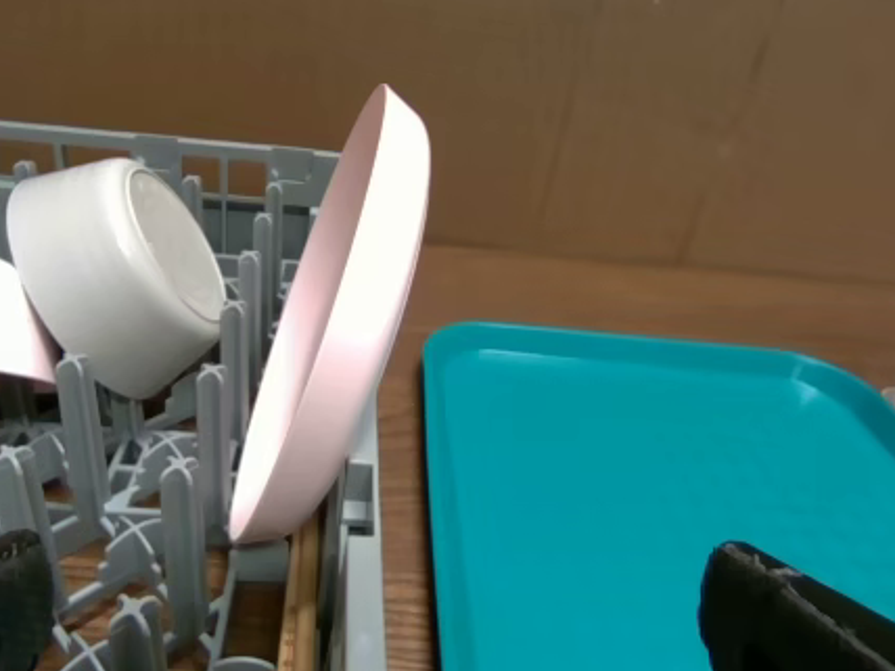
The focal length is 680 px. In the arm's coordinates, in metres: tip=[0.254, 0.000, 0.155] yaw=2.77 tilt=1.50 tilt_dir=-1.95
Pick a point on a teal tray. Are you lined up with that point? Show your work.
Teal tray: pixel (626, 450)
Where the gripper would land if lowered straight down: below the image
Gap right in the image: about 0.161 m
Gap up in the image: about 0.234 m
Image right, in the arm's axes = (cos(yaw), sin(yaw)) = (cos(2.77), sin(2.77)) = (-0.932, 0.363)
Image up, in the arm's axes = (-sin(yaw), cos(yaw)) = (-0.363, -0.932)
Move = gap right * image right + gap up * image up = 0.161 * (-0.932, 0.363) + 0.234 * (-0.363, -0.932) = (-0.235, -0.160) m
New position = tip + move = (0.254, 0.000) + (-0.235, -0.160) = (0.019, -0.160) m
Distance to move = sqrt((-0.235)^2 + (-0.160)^2) = 0.284 m
Lined up (within 0.02 m)? 0.284 >= 0.02, so no
